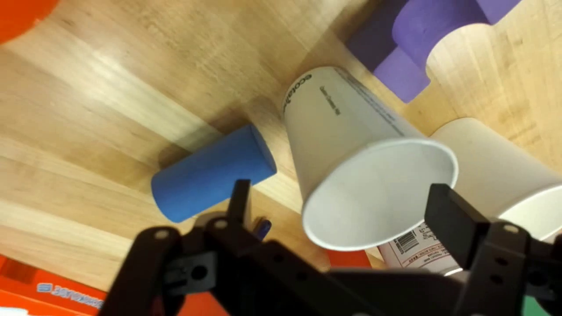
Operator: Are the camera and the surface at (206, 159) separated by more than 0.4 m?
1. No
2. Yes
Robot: 1
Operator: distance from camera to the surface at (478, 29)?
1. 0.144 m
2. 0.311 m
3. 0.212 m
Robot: 3
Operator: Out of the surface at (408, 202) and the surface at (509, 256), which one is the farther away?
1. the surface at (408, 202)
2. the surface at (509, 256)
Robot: 1
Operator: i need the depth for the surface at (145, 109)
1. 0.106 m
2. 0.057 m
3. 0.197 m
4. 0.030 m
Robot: 3
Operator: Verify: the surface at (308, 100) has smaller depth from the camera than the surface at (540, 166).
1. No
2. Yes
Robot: 2
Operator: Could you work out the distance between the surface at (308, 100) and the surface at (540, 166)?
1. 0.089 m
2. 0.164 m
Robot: 2
